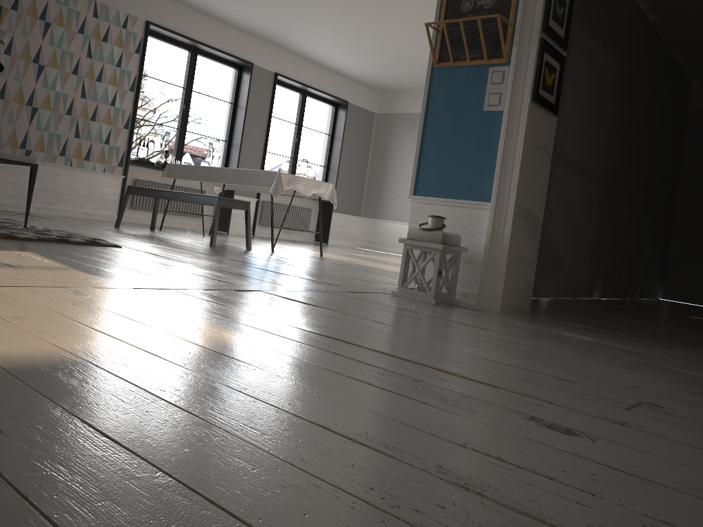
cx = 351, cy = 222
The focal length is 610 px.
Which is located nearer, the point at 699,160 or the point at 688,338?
the point at 688,338

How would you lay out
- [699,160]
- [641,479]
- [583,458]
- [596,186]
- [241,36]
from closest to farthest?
1. [641,479]
2. [583,458]
3. [596,186]
4. [699,160]
5. [241,36]

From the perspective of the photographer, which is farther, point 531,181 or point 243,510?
point 531,181

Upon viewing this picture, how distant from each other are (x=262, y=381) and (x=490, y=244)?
2356 millimetres

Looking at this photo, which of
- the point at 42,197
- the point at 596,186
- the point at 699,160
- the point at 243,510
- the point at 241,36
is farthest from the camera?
the point at 241,36

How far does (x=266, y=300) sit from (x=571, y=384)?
4.04 feet

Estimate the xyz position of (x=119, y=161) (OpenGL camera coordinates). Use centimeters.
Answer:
(-296, 77, -777)

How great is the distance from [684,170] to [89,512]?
9082 millimetres

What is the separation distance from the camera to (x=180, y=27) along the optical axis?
27.0 feet

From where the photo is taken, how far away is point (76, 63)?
7.22 meters

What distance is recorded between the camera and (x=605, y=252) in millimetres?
6123

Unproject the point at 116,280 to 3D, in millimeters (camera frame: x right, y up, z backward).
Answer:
(-931, -231, -2406)

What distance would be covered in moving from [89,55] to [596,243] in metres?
6.13

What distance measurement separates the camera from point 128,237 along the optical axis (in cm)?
511

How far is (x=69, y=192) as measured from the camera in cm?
731

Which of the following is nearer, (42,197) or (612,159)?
(612,159)

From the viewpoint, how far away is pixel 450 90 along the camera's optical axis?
3705mm

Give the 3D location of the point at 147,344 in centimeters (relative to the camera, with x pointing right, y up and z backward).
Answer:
(-47, -28, -141)

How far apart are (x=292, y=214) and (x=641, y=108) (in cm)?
585

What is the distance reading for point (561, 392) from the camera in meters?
1.53

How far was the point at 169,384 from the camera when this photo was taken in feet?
3.68

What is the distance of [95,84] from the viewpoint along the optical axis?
7421mm

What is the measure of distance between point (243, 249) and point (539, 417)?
185 inches
